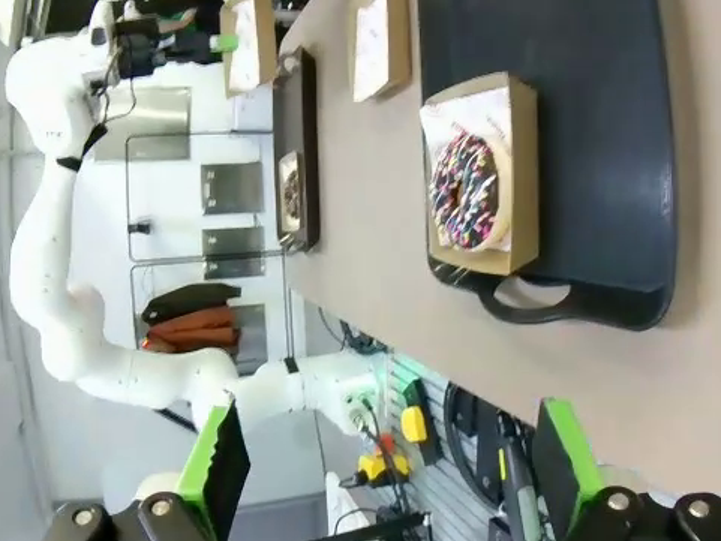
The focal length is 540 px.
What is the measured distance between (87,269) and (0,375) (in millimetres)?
1094

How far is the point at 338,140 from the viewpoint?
0.854 metres

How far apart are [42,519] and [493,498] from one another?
4511 mm

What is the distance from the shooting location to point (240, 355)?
4.370 metres

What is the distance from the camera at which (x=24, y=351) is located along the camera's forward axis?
12.495 feet

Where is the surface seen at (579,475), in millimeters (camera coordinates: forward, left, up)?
(96, -43, -41)

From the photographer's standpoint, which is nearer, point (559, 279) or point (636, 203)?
point (636, 203)

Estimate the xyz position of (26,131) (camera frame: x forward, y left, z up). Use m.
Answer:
(3.618, 2.634, 1.083)

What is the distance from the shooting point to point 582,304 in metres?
0.336

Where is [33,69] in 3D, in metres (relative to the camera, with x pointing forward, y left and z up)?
(0.627, 0.458, 0.277)

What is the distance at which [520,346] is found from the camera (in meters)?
0.438

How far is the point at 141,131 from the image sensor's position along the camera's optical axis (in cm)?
395.3

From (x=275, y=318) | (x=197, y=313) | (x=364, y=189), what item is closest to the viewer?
(x=364, y=189)

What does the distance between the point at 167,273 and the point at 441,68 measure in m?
3.998

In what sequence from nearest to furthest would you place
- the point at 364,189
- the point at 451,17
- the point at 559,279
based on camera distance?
the point at 559,279 < the point at 451,17 < the point at 364,189

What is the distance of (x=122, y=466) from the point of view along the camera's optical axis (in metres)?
4.220

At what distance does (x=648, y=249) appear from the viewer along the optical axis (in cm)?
29.8

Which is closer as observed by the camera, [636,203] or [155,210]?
[636,203]

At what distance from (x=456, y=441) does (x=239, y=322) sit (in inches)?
145.94

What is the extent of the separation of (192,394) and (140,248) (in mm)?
3364

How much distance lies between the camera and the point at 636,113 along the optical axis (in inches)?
11.57

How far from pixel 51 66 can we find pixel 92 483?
456.7 centimetres

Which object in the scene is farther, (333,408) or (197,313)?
(197,313)
